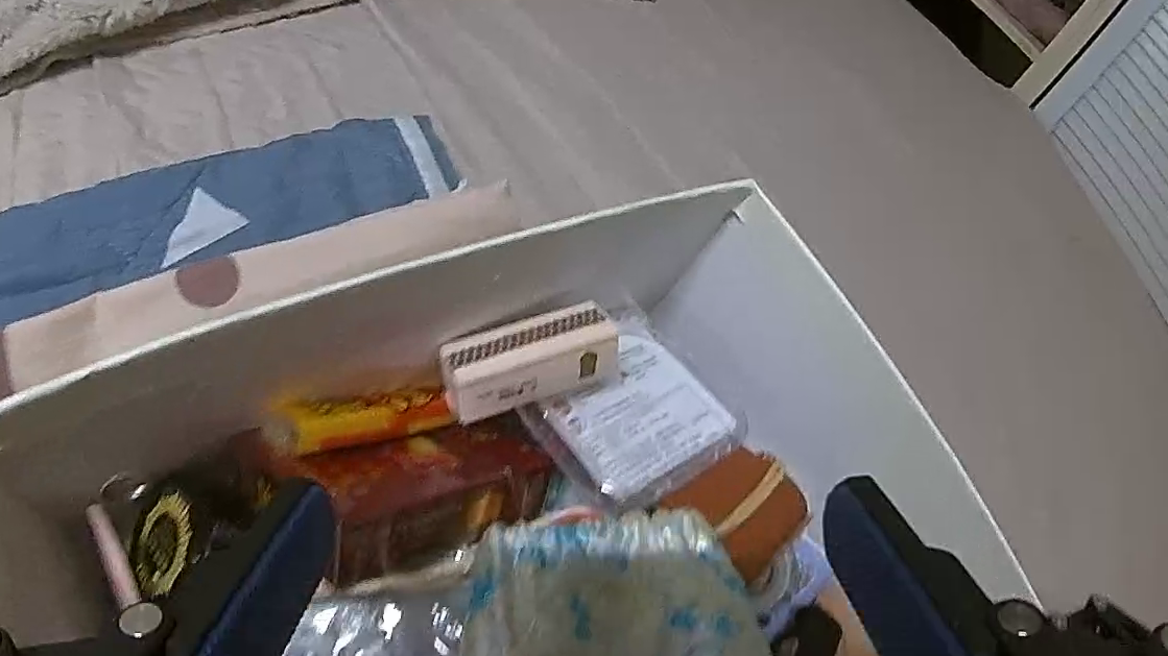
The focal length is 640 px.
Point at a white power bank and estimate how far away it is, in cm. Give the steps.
Position in the image: (528, 359)
Endpoints: (442, 385), (619, 336)
Span in the image = sqrt((619 - 442)^2 + (385 - 336)^2) = 184 px
Real span ≈ 5.8 cm
Depth = focal length * real span / span in the image = 640 * 5.8 / 184 = 20.2 cm
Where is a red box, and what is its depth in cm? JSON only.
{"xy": [413, 489], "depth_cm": 17.1}
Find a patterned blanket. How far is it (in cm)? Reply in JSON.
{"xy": [58, 260], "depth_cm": 20.8}
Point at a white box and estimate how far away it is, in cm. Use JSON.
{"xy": [476, 270], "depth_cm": 17.5}
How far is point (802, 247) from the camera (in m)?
0.216
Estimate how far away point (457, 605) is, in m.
0.147
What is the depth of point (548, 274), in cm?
19.9
